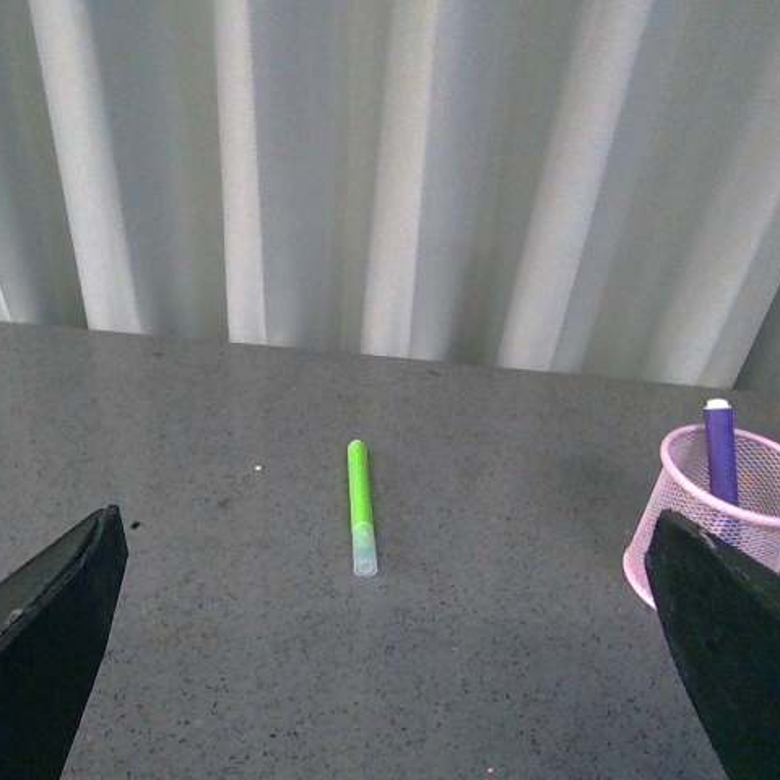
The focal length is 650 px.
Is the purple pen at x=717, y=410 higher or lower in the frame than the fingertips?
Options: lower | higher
higher
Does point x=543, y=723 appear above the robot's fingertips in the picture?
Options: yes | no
no
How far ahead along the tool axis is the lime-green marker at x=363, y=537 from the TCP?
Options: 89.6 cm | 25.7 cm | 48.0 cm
25.7 cm
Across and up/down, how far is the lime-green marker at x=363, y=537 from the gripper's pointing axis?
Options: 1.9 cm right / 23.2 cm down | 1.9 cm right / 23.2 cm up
1.9 cm right / 23.2 cm down
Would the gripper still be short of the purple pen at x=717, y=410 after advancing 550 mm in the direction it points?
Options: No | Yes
No
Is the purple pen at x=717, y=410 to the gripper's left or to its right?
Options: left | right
right
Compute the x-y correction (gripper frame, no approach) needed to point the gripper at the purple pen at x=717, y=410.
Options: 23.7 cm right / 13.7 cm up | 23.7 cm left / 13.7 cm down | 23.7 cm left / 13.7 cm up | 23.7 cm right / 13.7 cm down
23.7 cm right / 13.7 cm down
